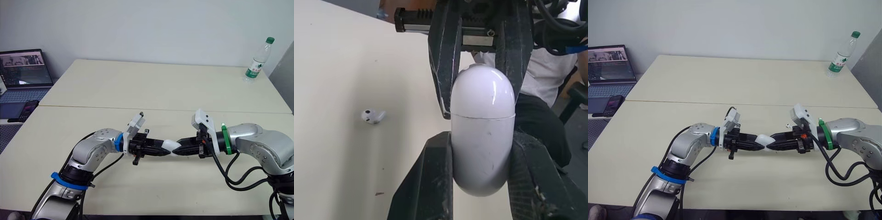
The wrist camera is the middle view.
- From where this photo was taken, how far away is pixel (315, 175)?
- 0.200 meters
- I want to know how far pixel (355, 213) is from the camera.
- 0.185 meters
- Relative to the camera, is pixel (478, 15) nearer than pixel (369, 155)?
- yes
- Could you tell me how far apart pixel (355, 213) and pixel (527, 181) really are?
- 0.156 meters
